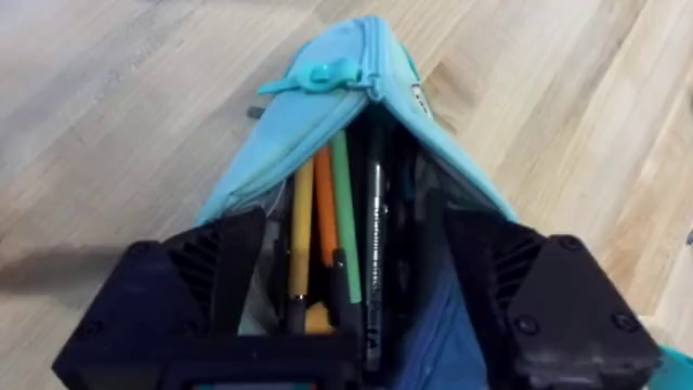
### Along the viewing direction, how far away is the surface at (629,22)?
Options: 0.400 m | 0.266 m
0.400 m

### Does the surface at (338,164) appear closer to the camera than the surface at (537,64) in this picture?
Options: No | Yes
Yes

### Depth of the surface at (371,283) from the viewer?
Options: 0.337 m | 0.106 m | 0.229 m | 0.155 m
0.229 m

### How much deeper does the surface at (42,242) sit in the image than the surface at (607,325)?
Options: 0.024 m | 0.077 m | 0.043 m
0.077 m

### Tell me if the surface at (543,283) is nearer to the camera than 0.28 m.
Options: Yes | No
Yes

